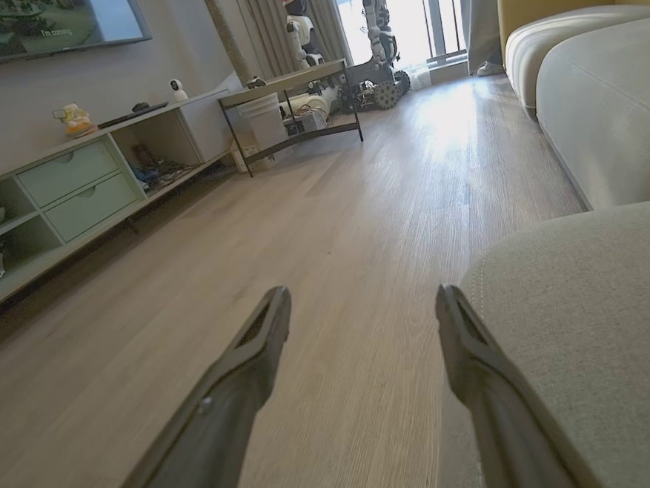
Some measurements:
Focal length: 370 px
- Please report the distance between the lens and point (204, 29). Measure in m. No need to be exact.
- 2.74 metres
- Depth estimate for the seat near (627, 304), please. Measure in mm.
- 196 millimetres
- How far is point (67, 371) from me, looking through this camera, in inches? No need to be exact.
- 41 inches
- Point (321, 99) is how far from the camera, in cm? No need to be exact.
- 300 centimetres
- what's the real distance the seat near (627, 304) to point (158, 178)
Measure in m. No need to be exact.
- 2.15 metres
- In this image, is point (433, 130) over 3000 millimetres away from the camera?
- no
